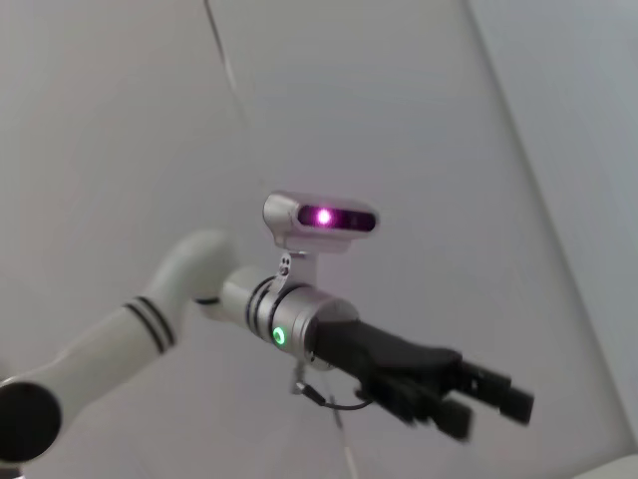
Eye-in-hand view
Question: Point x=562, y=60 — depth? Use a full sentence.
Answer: The range from the camera to point x=562, y=60 is 79.6 centimetres.

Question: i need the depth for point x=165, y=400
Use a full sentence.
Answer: Point x=165, y=400 lies at roughly 81.1 centimetres from the camera.

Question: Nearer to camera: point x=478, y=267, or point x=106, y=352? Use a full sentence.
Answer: In this photo, of point x=478, y=267 and point x=106, y=352, the one closer to the camera is point x=106, y=352.

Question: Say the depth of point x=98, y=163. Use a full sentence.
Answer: Point x=98, y=163 lies at roughly 83.8 centimetres from the camera.

